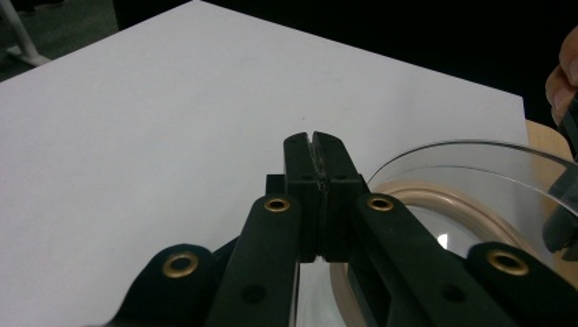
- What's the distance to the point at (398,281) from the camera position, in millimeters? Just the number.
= 55
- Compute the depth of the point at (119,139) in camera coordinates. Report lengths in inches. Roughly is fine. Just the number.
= 10
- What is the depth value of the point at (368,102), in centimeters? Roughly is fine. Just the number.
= 34
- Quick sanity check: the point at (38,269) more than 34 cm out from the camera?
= no
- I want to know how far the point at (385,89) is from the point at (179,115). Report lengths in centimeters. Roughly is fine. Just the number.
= 25
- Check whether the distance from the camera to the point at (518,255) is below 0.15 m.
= yes
